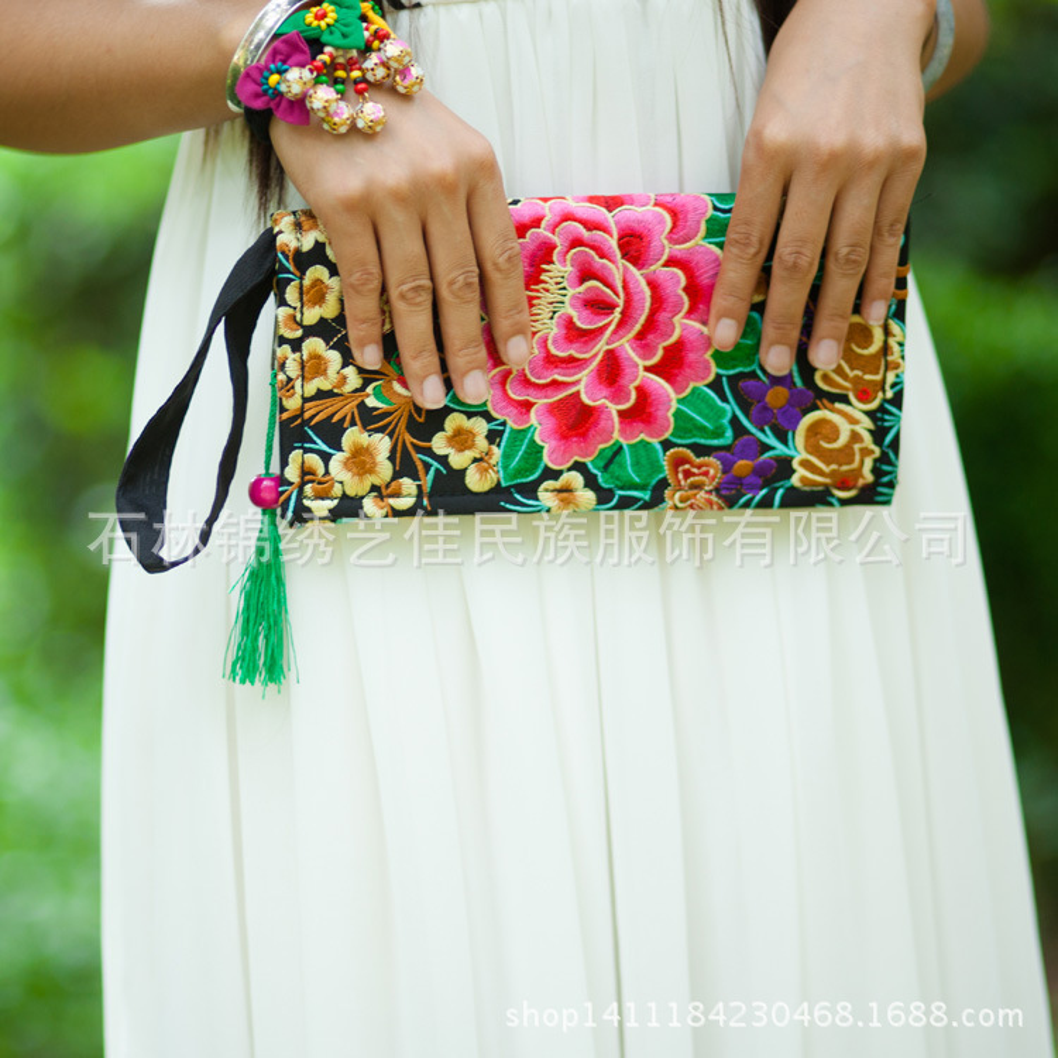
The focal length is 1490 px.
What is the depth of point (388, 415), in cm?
58.1
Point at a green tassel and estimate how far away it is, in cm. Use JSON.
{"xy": [261, 615], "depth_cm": 57.5}
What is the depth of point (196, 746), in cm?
59.8
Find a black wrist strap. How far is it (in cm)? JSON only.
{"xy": [171, 415], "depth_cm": 57.8}
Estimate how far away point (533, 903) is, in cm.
57.5
